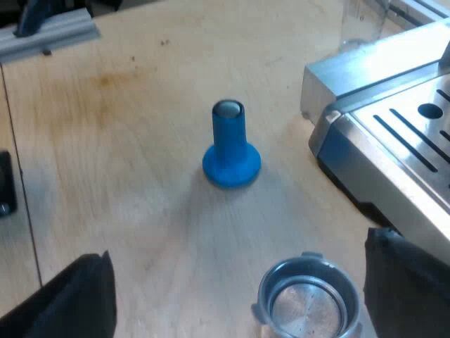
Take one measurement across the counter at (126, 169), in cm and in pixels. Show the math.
Actual size ~ 27.1 cm
Edge pixels: (14, 169), (318, 169)
Apparent size = 318 - 14 = 304 px
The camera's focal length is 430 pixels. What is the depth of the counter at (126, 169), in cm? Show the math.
Distance = focal length * actual size / apparent size = 430 * 27.1 / 304 = 38.3 cm
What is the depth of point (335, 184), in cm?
36.3
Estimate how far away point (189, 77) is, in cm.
47.1
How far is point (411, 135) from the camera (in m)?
0.32
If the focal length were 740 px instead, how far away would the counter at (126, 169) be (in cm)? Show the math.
Distance = focal length * actual size / apparent size = 740 * 27.1 / 304 = 66.0 cm
